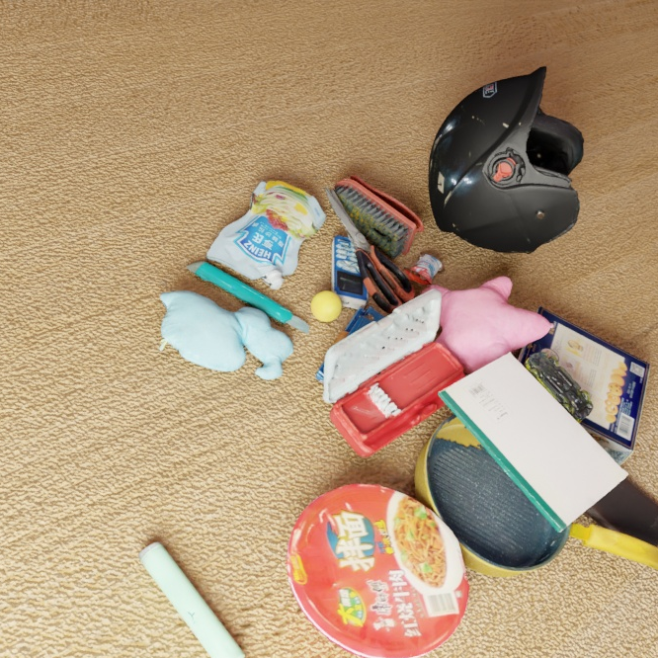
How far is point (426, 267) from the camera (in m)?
1.277
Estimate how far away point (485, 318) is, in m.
1.169
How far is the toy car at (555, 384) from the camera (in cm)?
115.6
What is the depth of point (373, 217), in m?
1.291
